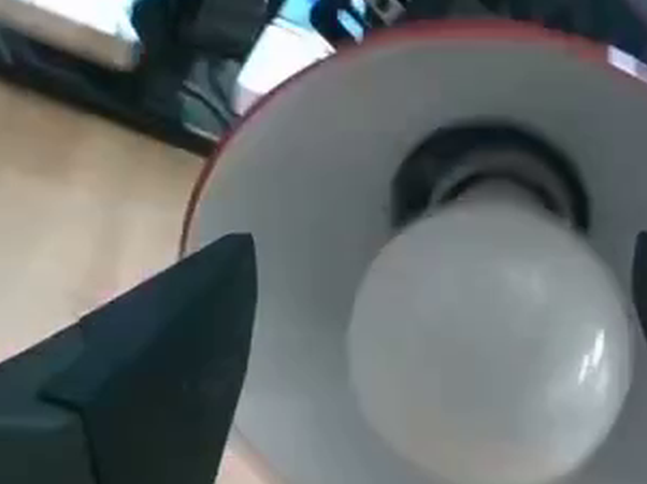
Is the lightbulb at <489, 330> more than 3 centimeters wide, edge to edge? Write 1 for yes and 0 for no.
1

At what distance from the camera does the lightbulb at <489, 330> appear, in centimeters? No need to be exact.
13

